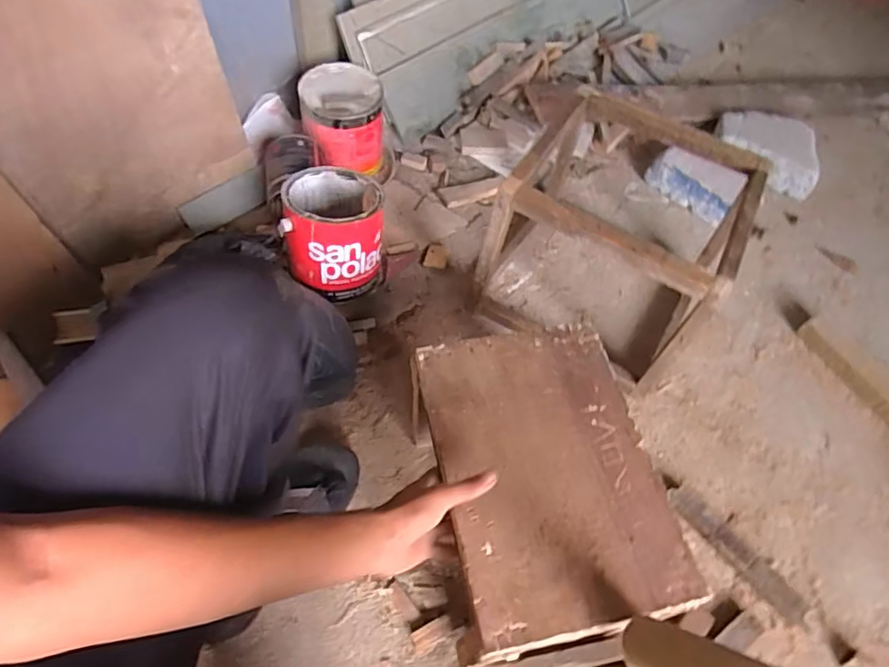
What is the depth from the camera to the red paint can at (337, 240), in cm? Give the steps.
Opposite edges: (330, 166), (331, 298)
Real size parallel to the image plane ≈ 20.9 cm
Size in pixels = √((331 - 330)² + (298 - 166)²) = 132 px
Focal length ≈ 560 px
Distance from the camera = focal length × real size / size in pixels = 560 × 20.9 / 132 = 88.7 cm
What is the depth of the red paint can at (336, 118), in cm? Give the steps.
Opposite edges: (342, 62), (342, 168)
Real size parallel to the image plane ≈ 20.3 cm
Size in pixels = 168 - 62 = 106 px
Distance from the camera = focal length × real size / size in pixels = 560 × 20.3 / 106 = 107.2 cm
